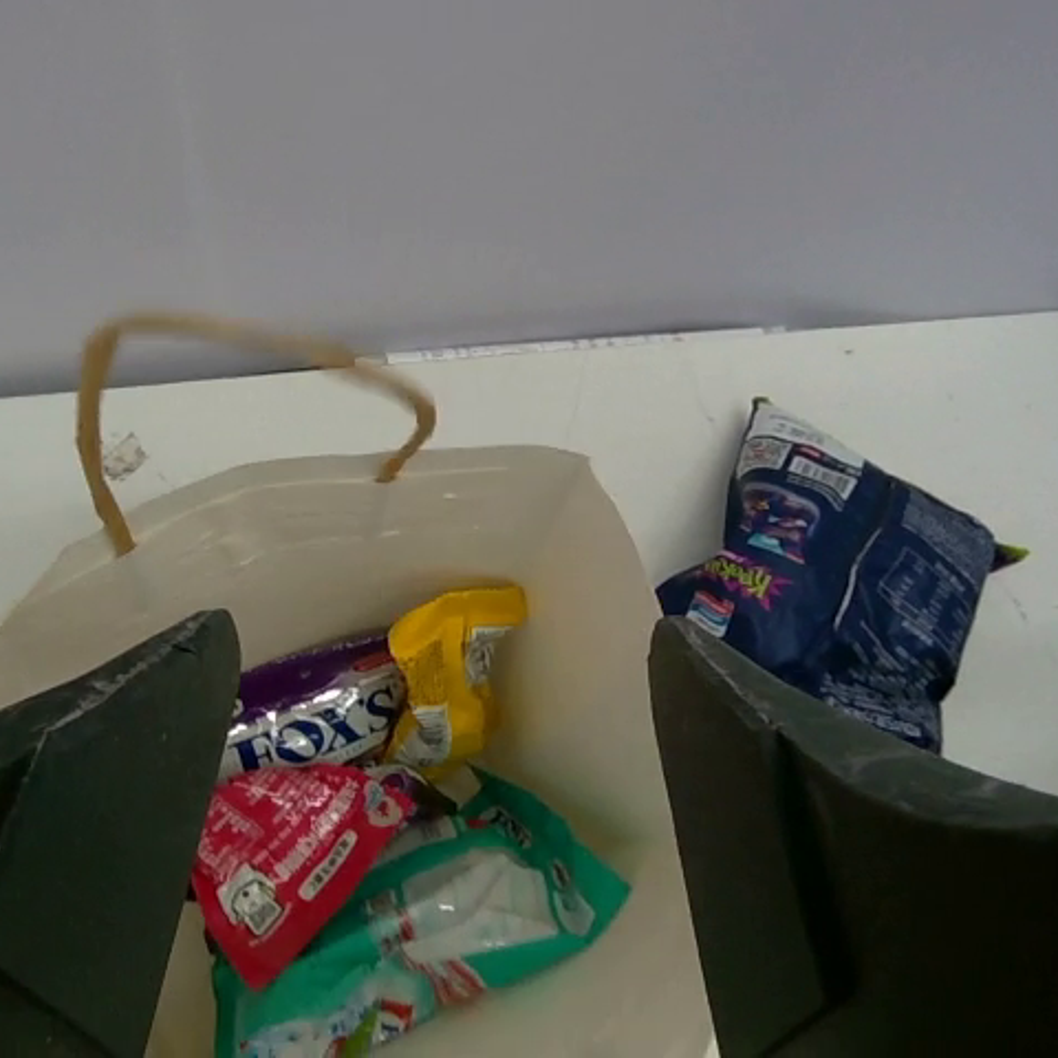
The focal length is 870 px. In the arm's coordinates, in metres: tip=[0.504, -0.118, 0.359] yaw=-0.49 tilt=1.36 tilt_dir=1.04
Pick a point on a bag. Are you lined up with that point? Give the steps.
Bag: at (314, 549)
Going straight down, the gripper lands at: (367, 837)
Error right in the picture: about -0.027 m
Error up in the picture: about 0.073 m
Picture right, in the arm's axes = (cos(yaw), sin(yaw)) = (cos(-0.49), sin(-0.49)) = (0.882, -0.471)
Picture up, in the arm's axes = (-sin(yaw), cos(yaw)) = (0.471, 0.882)
Move = error right * picture right + error up * picture up = -0.027 * (0.882, -0.471) + 0.073 * (0.471, 0.882) = (0.011, 0.077) m
Goal = tip + move = (0.504, -0.118) + (0.011, 0.077) = (0.515, -0.041) m
Length of the move = sqrt(0.011^2 + 0.077^2) = 0.078 m
Lined up (within 0.02 m)? 0.078 >= 0.02, so no
